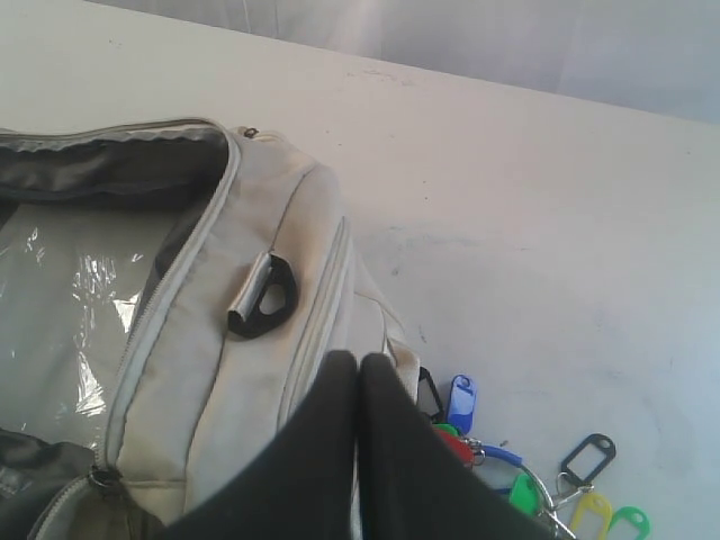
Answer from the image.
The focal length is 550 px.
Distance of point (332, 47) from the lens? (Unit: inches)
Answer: The camera is 30.0 inches from point (332, 47).
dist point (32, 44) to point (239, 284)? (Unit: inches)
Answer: I get 25.0 inches.
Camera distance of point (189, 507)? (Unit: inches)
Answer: The depth is 8.8 inches.
